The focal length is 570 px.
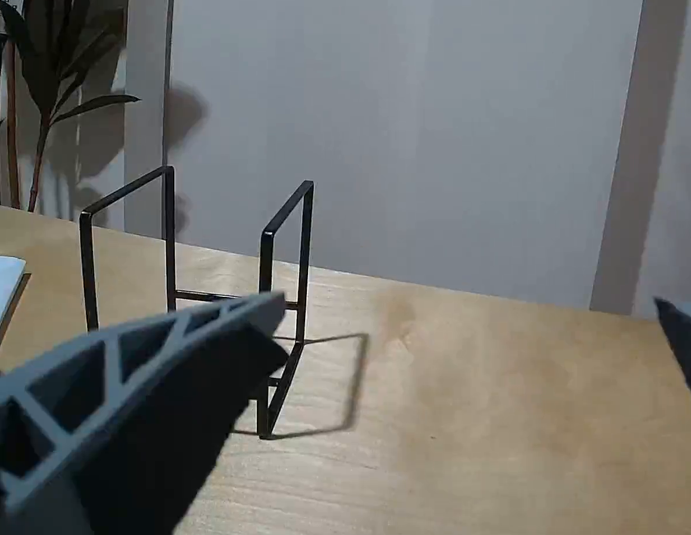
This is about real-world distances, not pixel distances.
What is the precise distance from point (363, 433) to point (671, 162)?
134.8 centimetres

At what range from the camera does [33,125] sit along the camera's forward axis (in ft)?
5.381

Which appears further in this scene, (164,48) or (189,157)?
(189,157)

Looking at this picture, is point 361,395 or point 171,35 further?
point 171,35

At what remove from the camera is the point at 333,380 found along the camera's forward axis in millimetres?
450

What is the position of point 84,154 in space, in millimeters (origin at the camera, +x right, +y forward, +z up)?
(-744, 1657, 301)

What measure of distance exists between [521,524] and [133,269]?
17.22 inches

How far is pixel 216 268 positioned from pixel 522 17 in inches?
37.73

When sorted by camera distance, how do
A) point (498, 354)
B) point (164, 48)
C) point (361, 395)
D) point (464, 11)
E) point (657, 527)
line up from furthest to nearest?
point (164, 48)
point (464, 11)
point (498, 354)
point (361, 395)
point (657, 527)

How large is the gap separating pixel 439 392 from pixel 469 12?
3.455ft

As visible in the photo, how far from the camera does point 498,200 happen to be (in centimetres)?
136.1

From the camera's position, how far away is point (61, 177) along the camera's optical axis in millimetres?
1708

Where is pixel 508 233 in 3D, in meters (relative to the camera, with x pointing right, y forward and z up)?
(0.394, 1.384, 0.070)

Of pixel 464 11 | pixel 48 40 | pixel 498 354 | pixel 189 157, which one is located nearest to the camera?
pixel 498 354

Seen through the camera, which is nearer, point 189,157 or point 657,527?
point 657,527

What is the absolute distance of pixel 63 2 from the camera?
1.339 meters

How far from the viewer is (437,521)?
32.9 centimetres

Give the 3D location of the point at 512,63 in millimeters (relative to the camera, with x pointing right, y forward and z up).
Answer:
(375, 1230, 466)

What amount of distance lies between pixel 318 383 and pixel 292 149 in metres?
1.297

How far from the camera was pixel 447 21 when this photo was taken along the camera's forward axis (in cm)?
124.0

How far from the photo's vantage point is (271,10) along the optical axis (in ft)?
5.044

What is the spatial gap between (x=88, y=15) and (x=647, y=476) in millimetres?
1649

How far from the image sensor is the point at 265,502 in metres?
0.344
